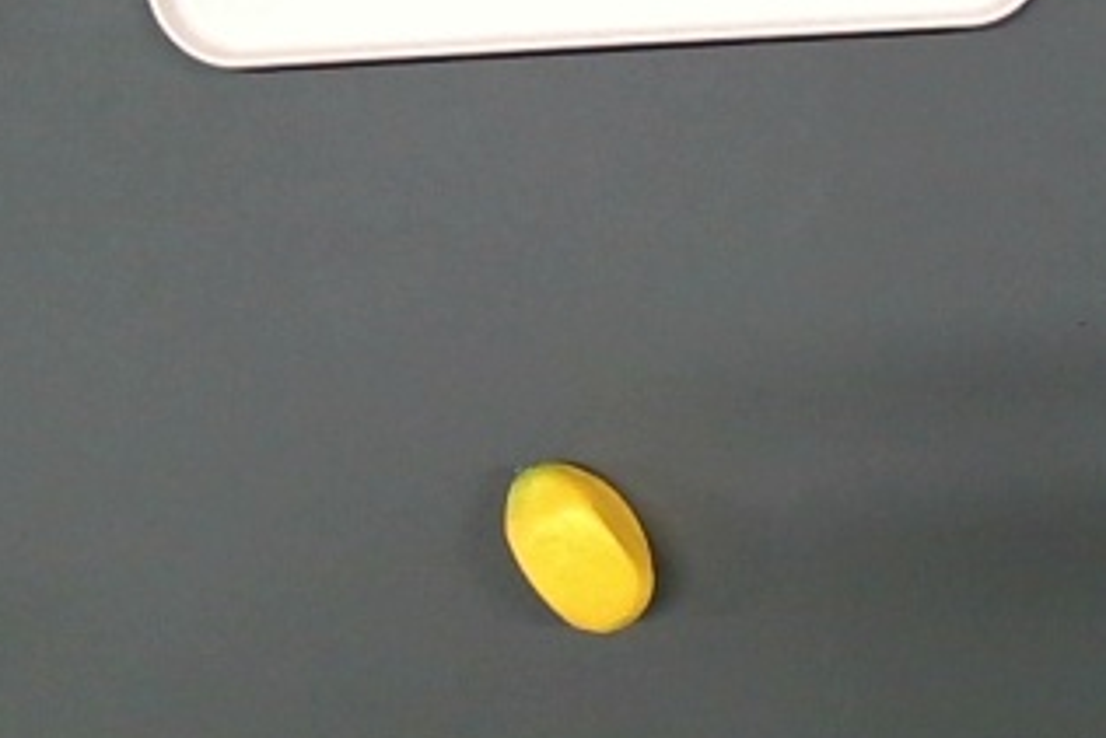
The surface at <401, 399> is 0 mm above the tabletop.
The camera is 586 mm above the tabletop.
